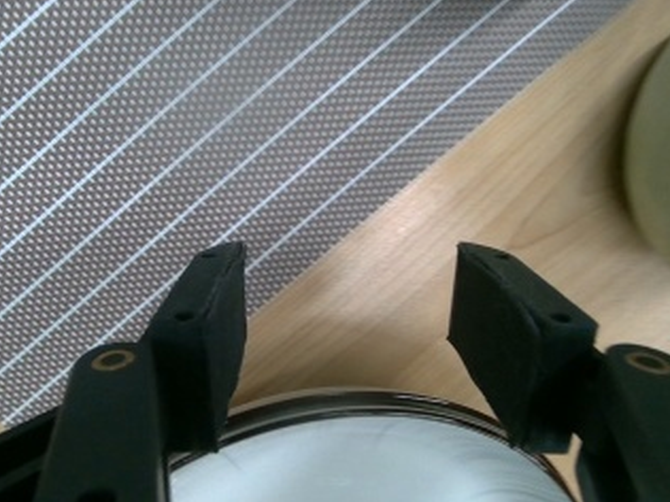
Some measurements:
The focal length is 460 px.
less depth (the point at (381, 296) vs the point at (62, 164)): point at (62, 164)
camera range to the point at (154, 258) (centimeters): 13.8
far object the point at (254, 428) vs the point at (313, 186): point at (313, 186)
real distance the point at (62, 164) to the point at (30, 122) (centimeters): 1.4
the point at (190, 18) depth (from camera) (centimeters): 12.4
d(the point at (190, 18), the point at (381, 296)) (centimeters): 10.2
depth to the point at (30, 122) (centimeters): 12.2
